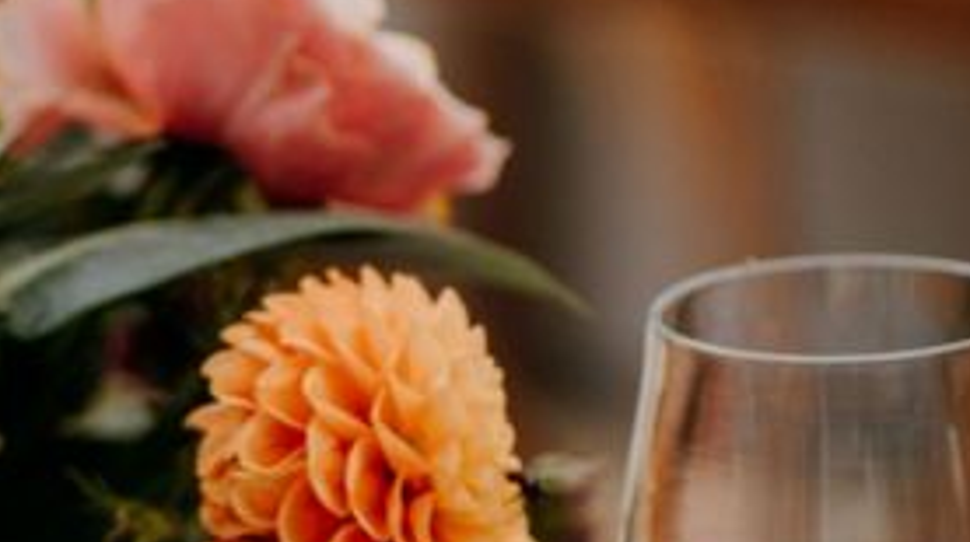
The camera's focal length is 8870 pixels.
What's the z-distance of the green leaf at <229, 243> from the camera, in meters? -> 1.298 meters
